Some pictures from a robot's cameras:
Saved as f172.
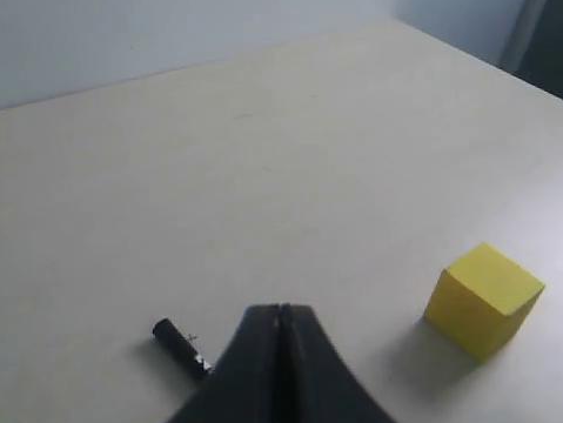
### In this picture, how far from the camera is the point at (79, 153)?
approx. 62.2cm

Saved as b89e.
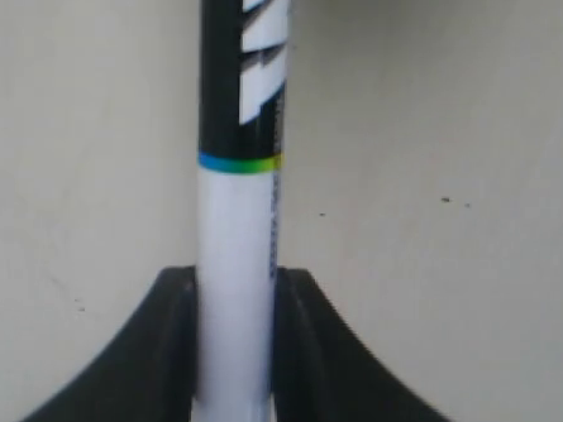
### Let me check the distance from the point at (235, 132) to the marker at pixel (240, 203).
approx. 1.2cm

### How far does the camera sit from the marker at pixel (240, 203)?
approx. 9.9cm

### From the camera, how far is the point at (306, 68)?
approx. 16.0cm

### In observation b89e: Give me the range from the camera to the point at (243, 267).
approx. 10.1cm

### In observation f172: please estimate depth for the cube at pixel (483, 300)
approx. 44.9cm

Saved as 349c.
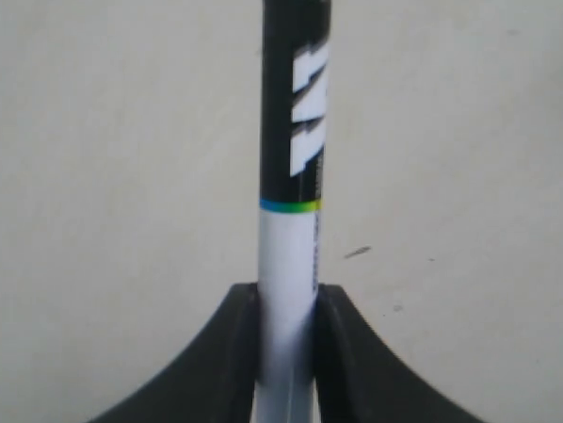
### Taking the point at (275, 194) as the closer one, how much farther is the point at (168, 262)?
approx. 15.9cm

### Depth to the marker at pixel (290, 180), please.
approx. 9.7cm

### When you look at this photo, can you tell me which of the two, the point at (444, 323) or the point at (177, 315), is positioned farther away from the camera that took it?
the point at (177, 315)

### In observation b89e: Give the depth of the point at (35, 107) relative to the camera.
approx. 17.8cm

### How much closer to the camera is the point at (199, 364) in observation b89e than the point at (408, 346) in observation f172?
37.1cm

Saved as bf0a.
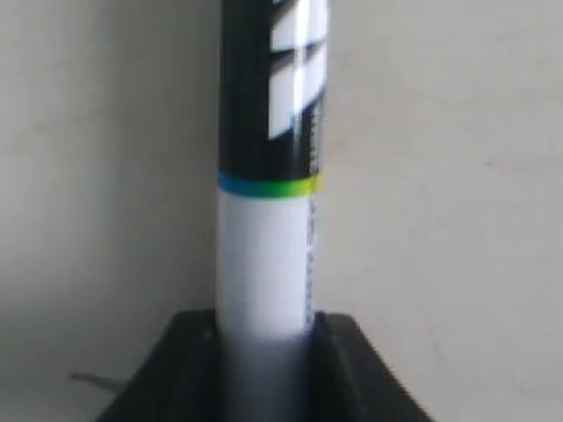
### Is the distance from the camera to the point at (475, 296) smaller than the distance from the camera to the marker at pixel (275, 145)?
no

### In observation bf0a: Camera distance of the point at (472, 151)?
approx. 12.3cm

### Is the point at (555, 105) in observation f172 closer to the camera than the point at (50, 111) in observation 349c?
no

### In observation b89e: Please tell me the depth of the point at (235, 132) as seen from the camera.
approx. 9.5cm

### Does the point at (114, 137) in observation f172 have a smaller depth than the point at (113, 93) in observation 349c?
no

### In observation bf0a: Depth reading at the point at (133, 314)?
approx. 13.1cm

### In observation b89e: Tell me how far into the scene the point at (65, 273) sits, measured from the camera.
approx. 21.7cm

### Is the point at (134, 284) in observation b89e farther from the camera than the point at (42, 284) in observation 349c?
no

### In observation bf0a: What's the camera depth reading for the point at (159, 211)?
approx. 12.5cm

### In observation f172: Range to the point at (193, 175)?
approx. 61.7cm

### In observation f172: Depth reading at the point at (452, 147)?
approx. 72.9cm

